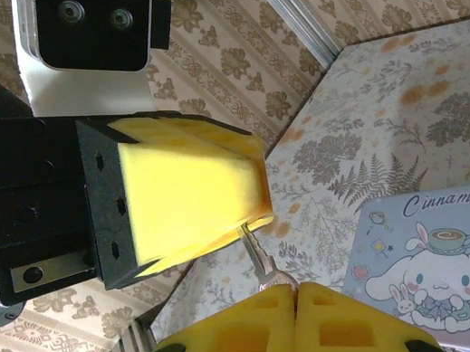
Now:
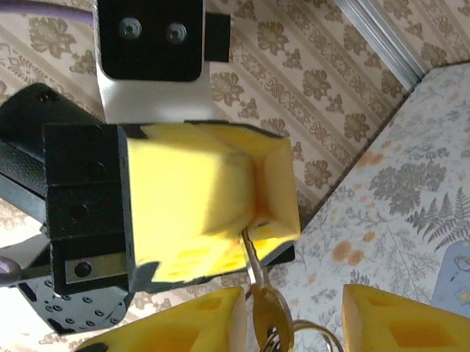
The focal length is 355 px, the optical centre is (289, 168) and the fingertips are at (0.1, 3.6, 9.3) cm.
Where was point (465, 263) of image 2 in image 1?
[379, 217]
